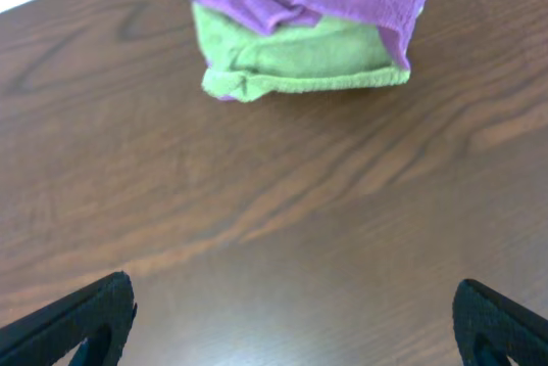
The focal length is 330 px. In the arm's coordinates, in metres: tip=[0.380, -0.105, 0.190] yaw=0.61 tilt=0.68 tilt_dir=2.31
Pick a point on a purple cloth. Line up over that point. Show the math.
Purple cloth: pixel (399, 14)
Going straight down, the gripper lands at: (316, 275)
Error right in the picture ≈ 0.072 m
Error up in the picture ≈ 0.205 m
Picture right, in the arm's axes = (cos(yaw), sin(yaw)) = (cos(0.61), sin(0.61)) = (0.820, 0.573)
Picture up, in the arm's axes = (-sin(yaw), cos(yaw)) = (-0.573, 0.820)
Move = error right · picture right + error up · picture up = 0.072 · (0.820, 0.573) + 0.205 · (-0.573, 0.820) = (-0.058, 0.209) m
New position = tip + move = (0.380, -0.105) + (-0.058, 0.209) = (0.322, 0.104) m
Length of the move = √((-0.058)² + 0.209²) = 0.217 m
Lined up to begin with (within 0.02 m)? 0.217 ≥ 0.02, so no
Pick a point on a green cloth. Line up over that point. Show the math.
Green cloth: pixel (329, 55)
Going straight down, the gripper lands at: (316, 275)
Error right in the picture ≈ 0.016 m
Error up in the picture ≈ 0.179 m
Picture right, in the arm's axes = (cos(yaw), sin(yaw)) = (cos(0.61), sin(0.61)) = (0.820, 0.573)
Picture up, in the arm's axes = (-sin(yaw), cos(yaw)) = (-0.573, 0.820)
Move = error right · picture right + error up · picture up = 0.016 · (0.820, 0.573) + 0.179 · (-0.573, 0.820) = (-0.089, 0.156) m
New position = tip + move = (0.380, -0.105) + (-0.089, 0.156) = (0.291, 0.051) m
Length of the move = √((-0.089)² + 0.156²) = 0.180 m
Lined up to begin with (within 0.02 m)? 0.180 ≥ 0.02, so no
